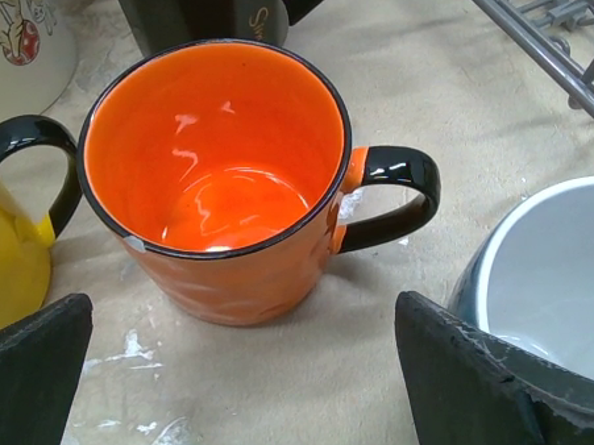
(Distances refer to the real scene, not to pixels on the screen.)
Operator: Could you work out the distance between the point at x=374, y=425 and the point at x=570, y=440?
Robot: Straight line: 6 in.
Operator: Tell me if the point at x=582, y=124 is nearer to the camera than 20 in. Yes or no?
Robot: yes
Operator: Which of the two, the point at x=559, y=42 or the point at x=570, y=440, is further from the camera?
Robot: The point at x=559, y=42 is deeper.
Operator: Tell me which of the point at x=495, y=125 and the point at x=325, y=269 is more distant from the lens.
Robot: That's the point at x=495, y=125.
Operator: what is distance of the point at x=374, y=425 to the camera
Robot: The point at x=374, y=425 sits about 8 in away.
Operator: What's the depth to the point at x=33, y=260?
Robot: The camera is 8 in from the point at x=33, y=260.
